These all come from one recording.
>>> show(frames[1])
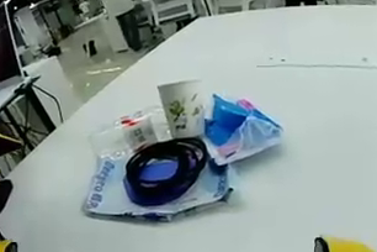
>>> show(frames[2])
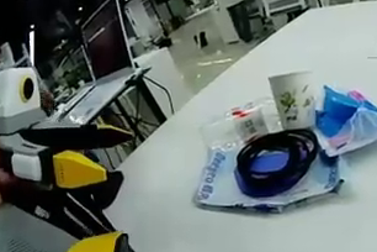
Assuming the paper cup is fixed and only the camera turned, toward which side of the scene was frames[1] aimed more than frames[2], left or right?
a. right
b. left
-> a.
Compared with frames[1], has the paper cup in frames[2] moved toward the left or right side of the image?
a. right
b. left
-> a.
